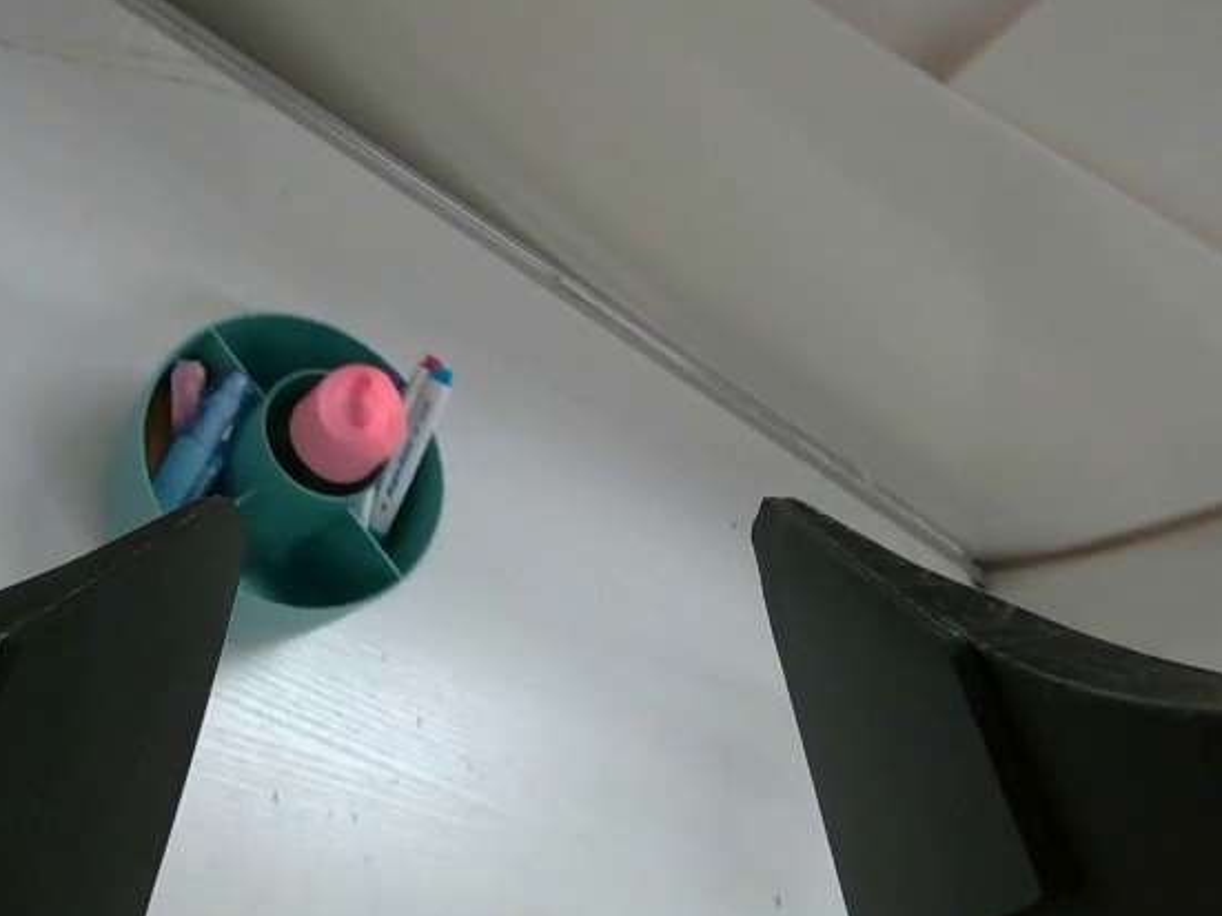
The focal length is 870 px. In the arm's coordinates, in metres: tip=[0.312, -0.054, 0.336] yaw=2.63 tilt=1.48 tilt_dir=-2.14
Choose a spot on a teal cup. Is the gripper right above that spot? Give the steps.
Teal cup: at (313, 564)
Spot straight below the gripper: (68, 789)
Error right in the picture: about 0.073 m
Error up in the picture: about 0.102 m
Picture right, in the arm's axes = (cos(yaw), sin(yaw)) = (cos(2.63), sin(2.63)) = (-0.872, 0.490)
Picture up, in the arm's axes = (-sin(yaw), cos(yaw)) = (-0.490, -0.872)
Move = error right * picture right + error up * picture up = 0.073 * (-0.872, 0.490) + 0.102 * (-0.490, -0.872) = (-0.114, -0.053) m
New position = tip + move = (0.312, -0.054) + (-0.114, -0.053) = (0.198, -0.107) m
Distance to move = sqrt((-0.114)^2 + (-0.053)^2) = 0.126 m
Lined up (within 0.02 m)? 0.126 >= 0.02, so no
